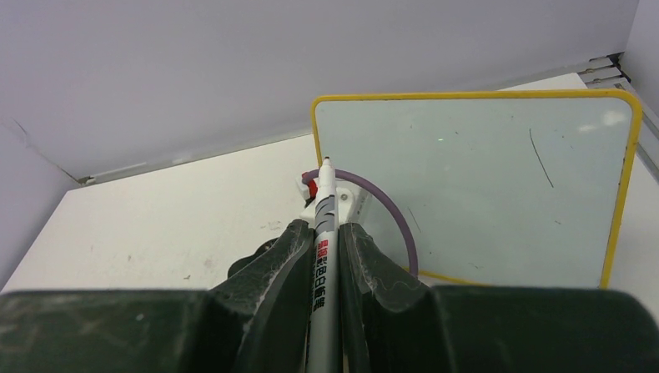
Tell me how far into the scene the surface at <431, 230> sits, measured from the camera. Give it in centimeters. In camera coordinates, the surface at <431, 230> has a depth of 40.0 centimeters.
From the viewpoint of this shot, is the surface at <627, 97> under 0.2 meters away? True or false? false
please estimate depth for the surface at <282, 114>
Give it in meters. Measured from the camera, the surface at <282, 114> is 0.741 meters away.
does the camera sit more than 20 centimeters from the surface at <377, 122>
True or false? true
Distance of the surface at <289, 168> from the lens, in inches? The distance between the lens and the surface at <289, 168> is 26.2 inches.
